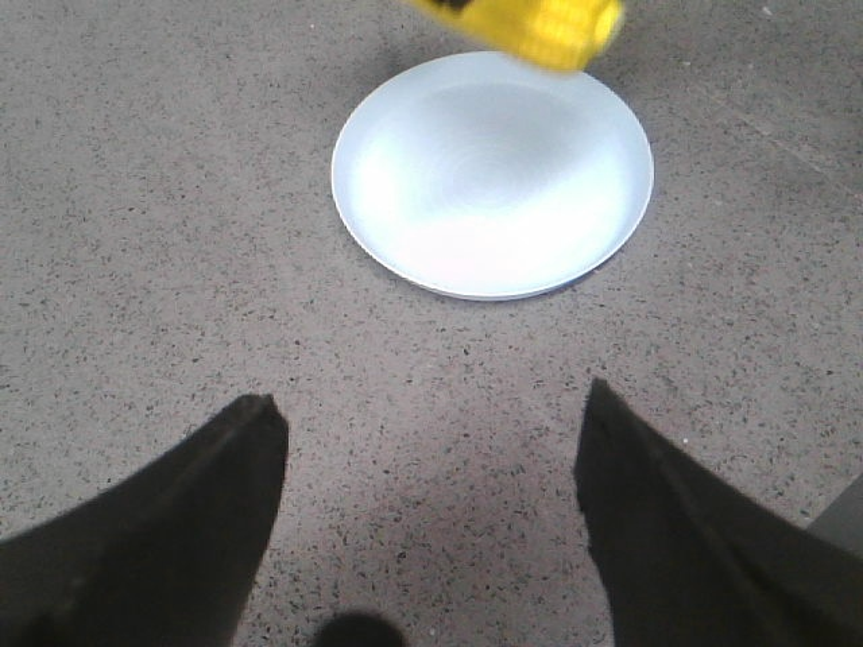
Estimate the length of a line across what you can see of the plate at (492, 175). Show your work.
Actual span ≈ 18.0 cm
Opposite edges: (337, 143), (643, 213)
Apparent span = √((643 - 337)² + (213 - 143)²) = 314 px
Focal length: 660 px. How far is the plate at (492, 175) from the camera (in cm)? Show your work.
Distance from the camera = focal length · actual span / apparent span = 660 · 18.0 / 314 = 37.8 cm
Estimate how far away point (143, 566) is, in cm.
7.5
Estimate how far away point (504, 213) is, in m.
0.379
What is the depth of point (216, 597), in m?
0.093
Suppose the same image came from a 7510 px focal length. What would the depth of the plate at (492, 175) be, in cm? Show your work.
Distance from the camera = focal length · actual span / apparent span = 7510 · 18.0 / 314 = 430.5 cm
